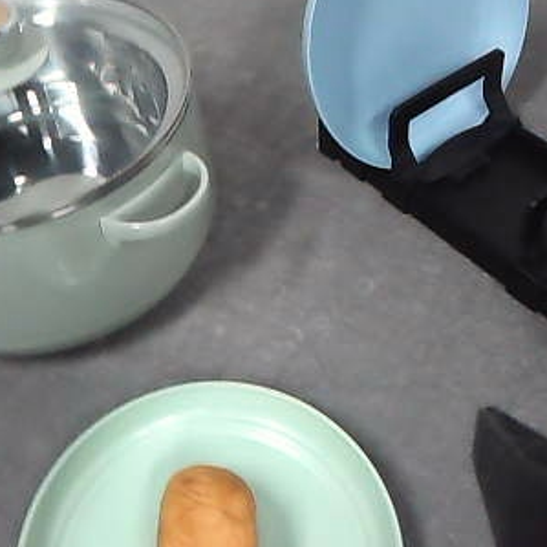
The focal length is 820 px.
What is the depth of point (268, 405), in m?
0.49
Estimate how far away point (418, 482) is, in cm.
47.0
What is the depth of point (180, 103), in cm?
50.3
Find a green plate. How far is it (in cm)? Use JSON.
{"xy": [326, 524], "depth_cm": 45.1}
